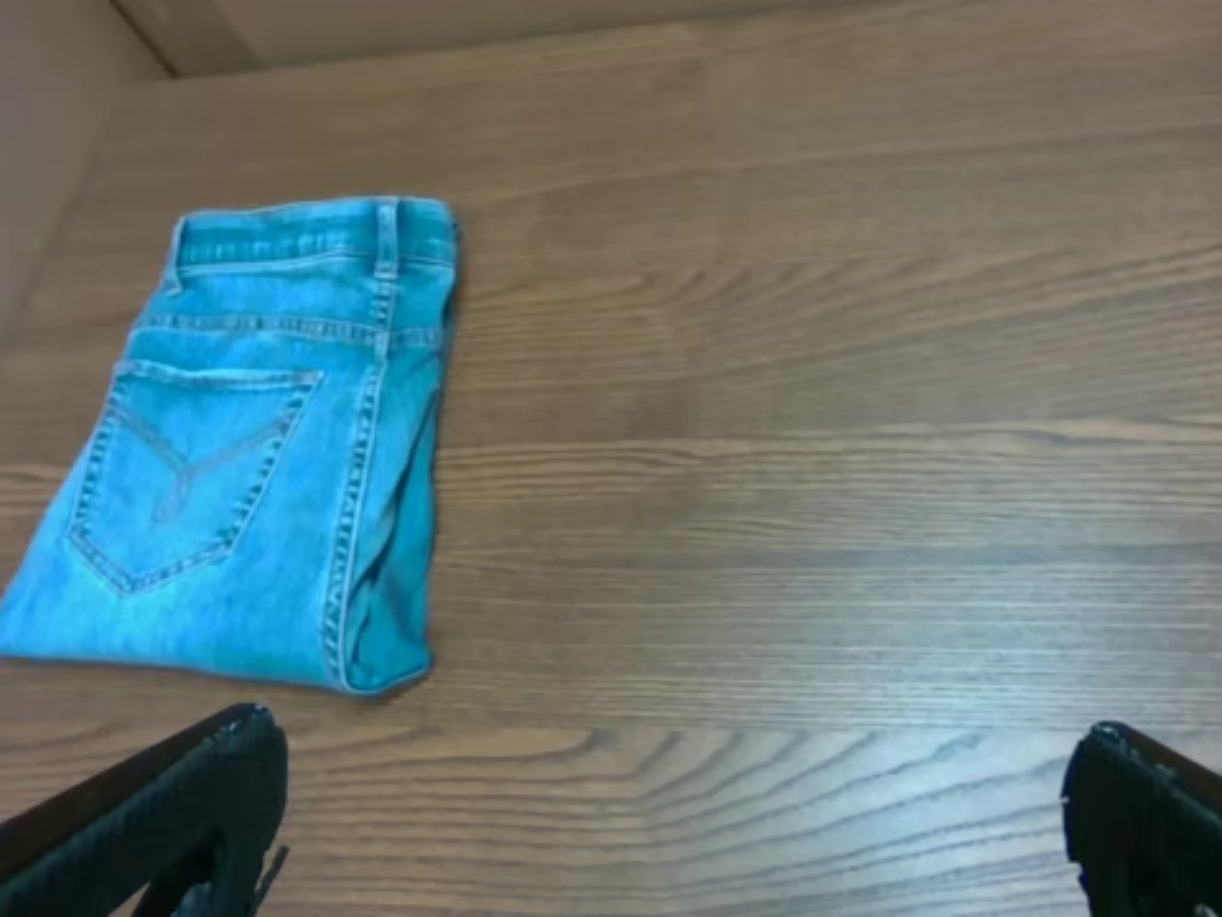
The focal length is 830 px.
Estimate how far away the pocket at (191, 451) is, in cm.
48.7
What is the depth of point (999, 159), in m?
0.536
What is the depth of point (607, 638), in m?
0.425
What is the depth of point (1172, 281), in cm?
47.6
